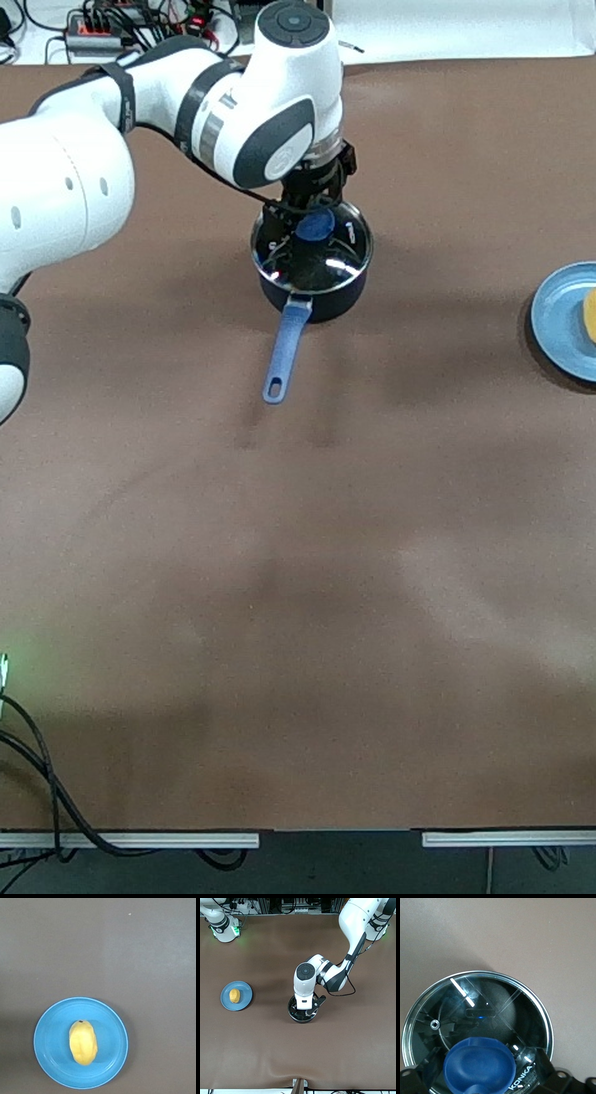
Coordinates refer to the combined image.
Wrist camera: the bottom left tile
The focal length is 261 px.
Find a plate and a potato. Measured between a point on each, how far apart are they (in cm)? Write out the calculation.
Plate: at (113, 1059), depth ≈ 55.7 cm
Potato: at (83, 1043), depth ≈ 49.6 cm
Gap across the image ≈ 6.6 cm
Depth gap = 55.7 - 49.6 = 6.1 cm
Straight-line distance = sqrt(gap across the image^2 + depth gap^2) = sqrt(6.6^2 + 6.1^2) = 9.0 cm
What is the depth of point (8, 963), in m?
0.535
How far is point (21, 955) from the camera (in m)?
0.532
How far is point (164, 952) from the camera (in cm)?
52.7
